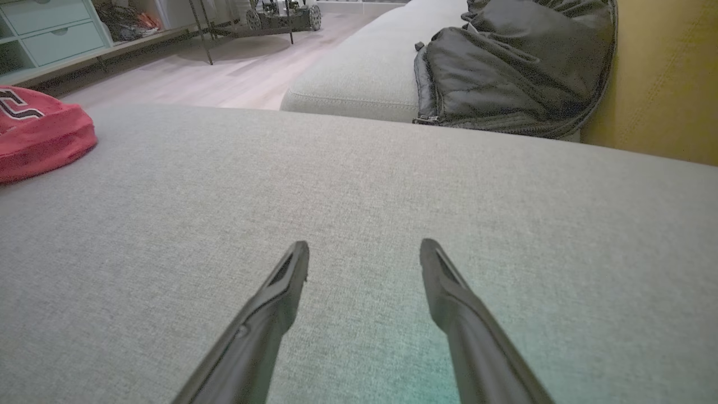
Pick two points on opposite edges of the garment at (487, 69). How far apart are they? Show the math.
Actual size ≈ 28.6 cm
Edges: (415, 69), (610, 69)
Apparent size = 610 − 415 = 195 px
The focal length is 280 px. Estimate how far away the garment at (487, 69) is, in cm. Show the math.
Distance from the camera = focal length × actual size ÷ apparent size = 280 × 28.6 ÷ 195 = 41.1 cm
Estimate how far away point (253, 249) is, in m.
0.178
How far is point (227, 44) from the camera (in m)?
2.244
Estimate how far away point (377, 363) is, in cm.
12.9
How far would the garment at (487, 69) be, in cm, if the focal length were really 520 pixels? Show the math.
Distance from the camera = focal length × actual size ÷ apparent size = 520 × 28.6 ÷ 195 = 76.3 cm
